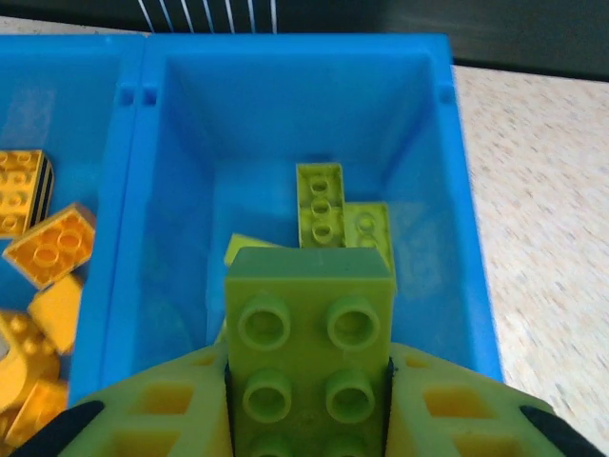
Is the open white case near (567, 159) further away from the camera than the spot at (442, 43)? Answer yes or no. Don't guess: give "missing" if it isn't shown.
missing
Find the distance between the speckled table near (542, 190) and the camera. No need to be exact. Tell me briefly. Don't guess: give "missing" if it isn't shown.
Its depth is about 29 cm.
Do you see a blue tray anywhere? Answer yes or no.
Yes
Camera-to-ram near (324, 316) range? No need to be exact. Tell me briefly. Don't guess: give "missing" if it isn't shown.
missing
